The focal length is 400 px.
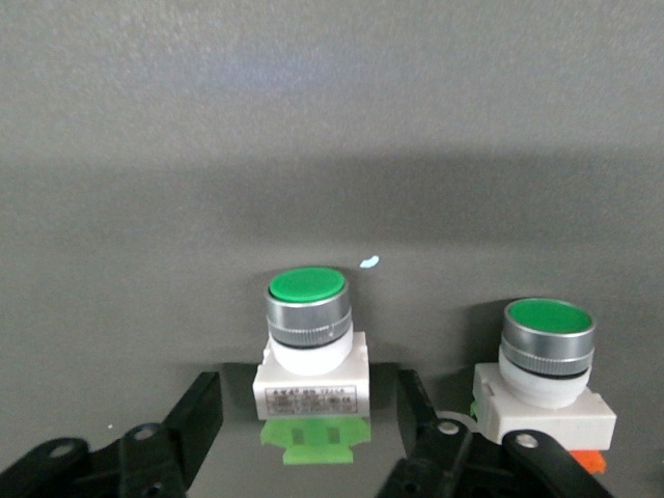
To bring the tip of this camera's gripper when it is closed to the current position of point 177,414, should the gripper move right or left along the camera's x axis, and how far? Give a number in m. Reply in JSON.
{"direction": "left", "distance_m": 0.039}

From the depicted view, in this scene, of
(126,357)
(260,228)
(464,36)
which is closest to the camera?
(464,36)

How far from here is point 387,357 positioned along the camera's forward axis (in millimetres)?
154

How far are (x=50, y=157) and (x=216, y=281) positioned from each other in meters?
0.068

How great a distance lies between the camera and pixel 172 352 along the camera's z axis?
15.6cm

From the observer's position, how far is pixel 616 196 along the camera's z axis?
0.425ft

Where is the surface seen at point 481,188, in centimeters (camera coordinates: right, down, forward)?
(4.8, -2.1, 13.0)

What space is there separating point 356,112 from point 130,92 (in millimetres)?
70

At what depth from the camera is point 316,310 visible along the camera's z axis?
119 mm

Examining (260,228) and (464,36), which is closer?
(464,36)

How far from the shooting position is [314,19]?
0.378ft

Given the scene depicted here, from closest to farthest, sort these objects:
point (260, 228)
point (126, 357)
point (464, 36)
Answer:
point (464, 36)
point (260, 228)
point (126, 357)

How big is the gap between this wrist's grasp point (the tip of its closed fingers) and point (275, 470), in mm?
39

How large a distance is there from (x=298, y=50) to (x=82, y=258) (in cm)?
10.4

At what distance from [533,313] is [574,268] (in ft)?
0.080

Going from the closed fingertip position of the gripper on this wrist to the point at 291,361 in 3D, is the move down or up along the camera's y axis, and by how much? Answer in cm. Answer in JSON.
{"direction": "up", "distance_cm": 2.9}

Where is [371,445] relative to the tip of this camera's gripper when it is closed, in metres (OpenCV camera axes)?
(0.026, 0.019, 0.004)

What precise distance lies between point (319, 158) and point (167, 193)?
2.06 inches

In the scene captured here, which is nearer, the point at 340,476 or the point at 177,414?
the point at 177,414

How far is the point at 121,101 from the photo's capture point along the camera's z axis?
125 mm

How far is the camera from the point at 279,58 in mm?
119

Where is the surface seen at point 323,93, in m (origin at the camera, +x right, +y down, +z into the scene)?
(-0.004, -0.049, 0.122)

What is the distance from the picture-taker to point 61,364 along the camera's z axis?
160 millimetres

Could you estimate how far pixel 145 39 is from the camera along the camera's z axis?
0.389 ft

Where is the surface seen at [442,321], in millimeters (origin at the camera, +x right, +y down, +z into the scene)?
(39, 25, 147)

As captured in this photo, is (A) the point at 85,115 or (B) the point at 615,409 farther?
(B) the point at 615,409

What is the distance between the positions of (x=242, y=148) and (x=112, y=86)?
0.043m
